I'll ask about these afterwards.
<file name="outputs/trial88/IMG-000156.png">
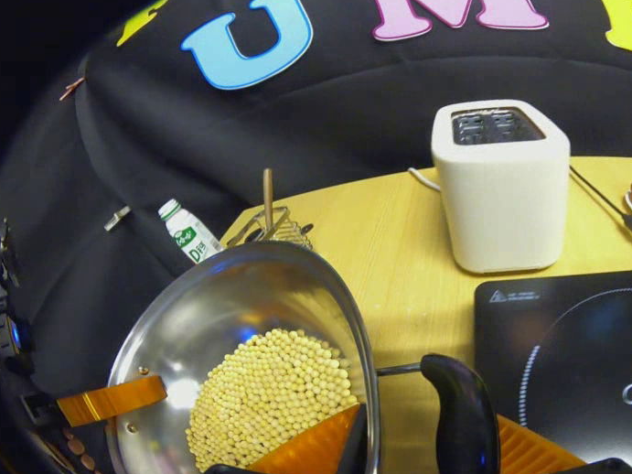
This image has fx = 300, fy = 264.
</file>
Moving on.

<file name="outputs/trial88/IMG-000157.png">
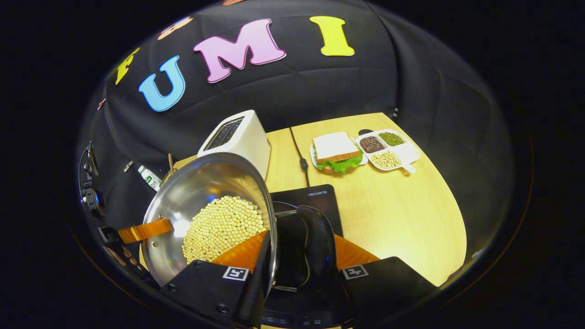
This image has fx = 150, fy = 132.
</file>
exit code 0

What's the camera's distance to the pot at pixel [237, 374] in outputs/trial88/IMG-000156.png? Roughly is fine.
About 0.21m from the camera.
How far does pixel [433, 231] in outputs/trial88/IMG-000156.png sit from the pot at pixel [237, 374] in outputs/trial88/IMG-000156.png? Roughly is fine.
Roughly 0.31m in a straight line.
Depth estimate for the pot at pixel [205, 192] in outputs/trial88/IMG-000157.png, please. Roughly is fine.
I'd say 0.21m.
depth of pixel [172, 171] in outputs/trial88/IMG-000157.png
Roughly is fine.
Somewhere near 0.40m.
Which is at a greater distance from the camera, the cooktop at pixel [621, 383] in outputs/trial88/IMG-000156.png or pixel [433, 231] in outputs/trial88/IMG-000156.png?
Pixel [433, 231] in outputs/trial88/IMG-000156.png is the more distant one.
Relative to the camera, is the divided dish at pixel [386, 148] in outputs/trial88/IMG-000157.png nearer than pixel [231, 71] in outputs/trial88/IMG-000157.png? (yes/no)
Yes.
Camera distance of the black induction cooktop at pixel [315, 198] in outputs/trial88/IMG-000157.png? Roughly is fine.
Maybe 0.25m.
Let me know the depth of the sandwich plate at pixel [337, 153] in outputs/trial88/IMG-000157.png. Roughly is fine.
Depth: 0.31m.
